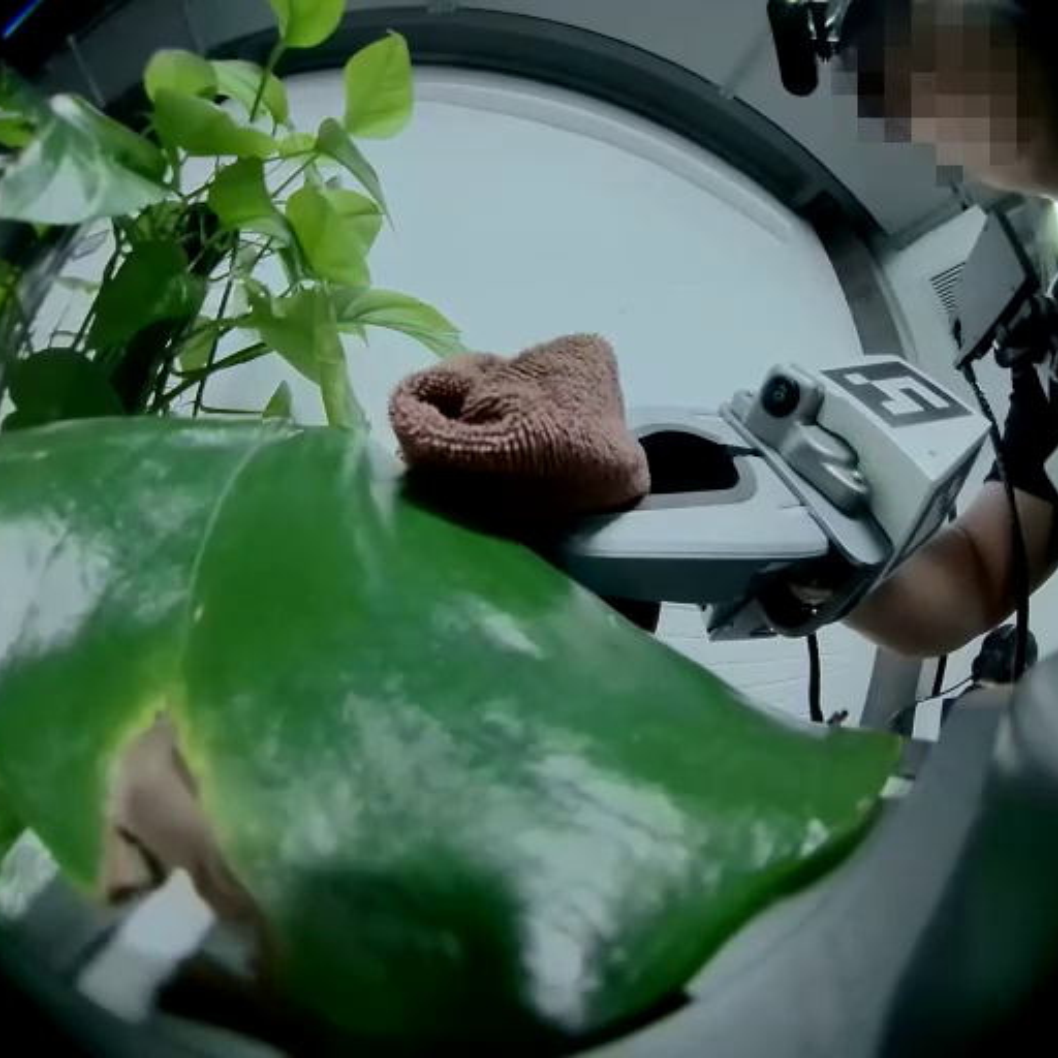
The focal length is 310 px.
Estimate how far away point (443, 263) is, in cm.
54.0
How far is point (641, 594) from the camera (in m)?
0.095
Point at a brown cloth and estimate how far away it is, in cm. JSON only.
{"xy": [523, 439], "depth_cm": 5.7}
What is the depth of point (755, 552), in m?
0.081
